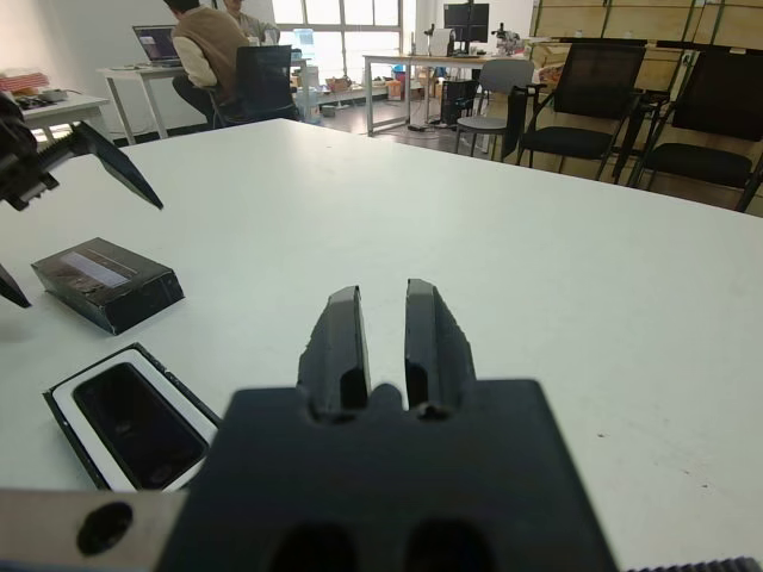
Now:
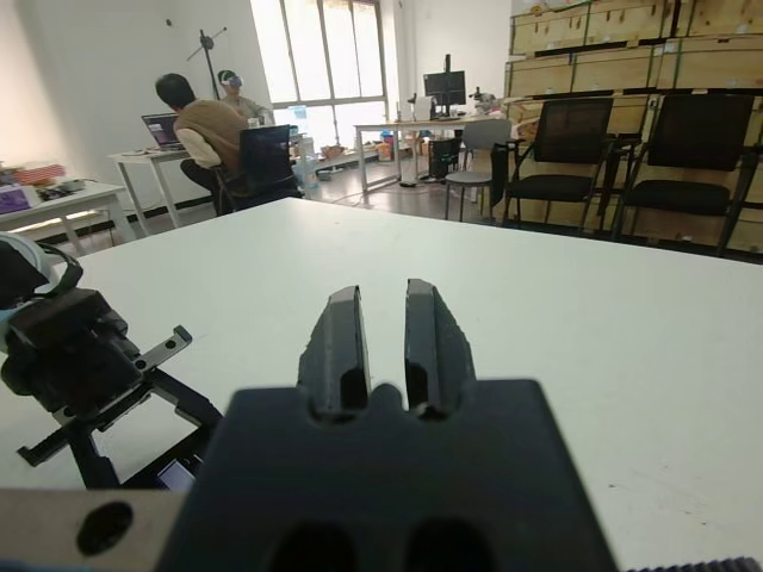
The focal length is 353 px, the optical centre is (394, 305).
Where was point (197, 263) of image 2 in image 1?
[172, 177]
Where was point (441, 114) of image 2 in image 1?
[459, 52]
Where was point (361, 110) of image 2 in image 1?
[373, 40]
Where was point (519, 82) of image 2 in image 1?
[547, 21]
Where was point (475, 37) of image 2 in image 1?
out of view
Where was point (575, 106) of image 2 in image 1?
[604, 54]
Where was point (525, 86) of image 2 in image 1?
[553, 26]
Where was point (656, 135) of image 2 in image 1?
[685, 94]
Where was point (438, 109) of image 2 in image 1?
[456, 45]
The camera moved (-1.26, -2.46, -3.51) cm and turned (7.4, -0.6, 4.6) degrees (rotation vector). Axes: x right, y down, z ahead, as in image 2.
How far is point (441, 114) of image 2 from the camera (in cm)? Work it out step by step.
Same point in image 1: (459, 52)
Lens distortion: small
With the camera's turn undone = (459, 52) rotated by (-7.4, 0.6, -4.6) degrees = (440, 111)
Shift in y = 111 − 114 = -3 px, too small to triangulate
Estimated depth ≈ 358.3 cm
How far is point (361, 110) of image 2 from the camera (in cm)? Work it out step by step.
Same point in image 1: (373, 40)
Lens distortion: small
With the camera's turn undone = (373, 40) rotated by (-7.4, 0.6, -4.6) degrees = (361, 108)
Shift in y = 108 − 110 = -2 px, too small to triangulate
Estimated depth ≈ 485.4 cm
